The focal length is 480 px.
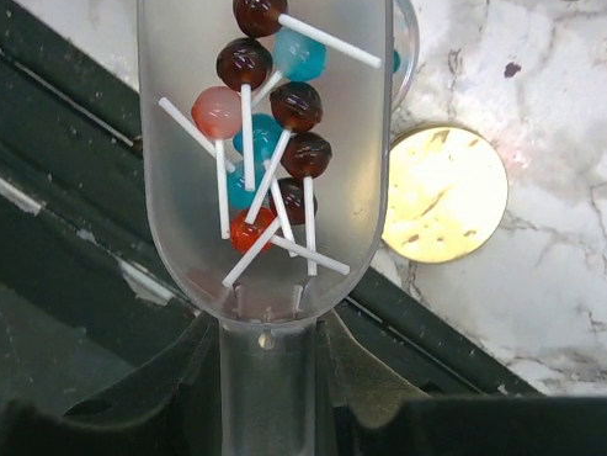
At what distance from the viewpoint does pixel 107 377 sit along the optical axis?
1.069 feet

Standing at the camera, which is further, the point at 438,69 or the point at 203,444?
the point at 438,69

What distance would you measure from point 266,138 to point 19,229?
9.37 inches

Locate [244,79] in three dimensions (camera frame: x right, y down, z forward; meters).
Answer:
(-0.015, -0.038, 0.126)

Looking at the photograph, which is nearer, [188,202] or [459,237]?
[188,202]

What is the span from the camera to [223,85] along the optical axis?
130 mm

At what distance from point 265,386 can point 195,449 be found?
0.135 feet

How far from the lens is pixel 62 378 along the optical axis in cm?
32.6

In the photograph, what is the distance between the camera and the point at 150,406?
73 millimetres

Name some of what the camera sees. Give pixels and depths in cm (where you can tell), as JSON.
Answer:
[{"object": "clear scoop", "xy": [180, 27]}, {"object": "round gold lid", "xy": [445, 194], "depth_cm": 28.8}]

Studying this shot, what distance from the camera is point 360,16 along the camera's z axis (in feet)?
0.387

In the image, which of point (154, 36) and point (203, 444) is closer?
point (203, 444)

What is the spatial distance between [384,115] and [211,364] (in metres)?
0.074

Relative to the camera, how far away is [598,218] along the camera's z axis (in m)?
0.303

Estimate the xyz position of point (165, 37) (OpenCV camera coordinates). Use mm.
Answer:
(-33, -46, 118)

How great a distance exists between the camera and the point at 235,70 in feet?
0.411

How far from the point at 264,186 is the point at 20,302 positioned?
25.9 cm

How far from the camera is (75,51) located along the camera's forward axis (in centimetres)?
27.7
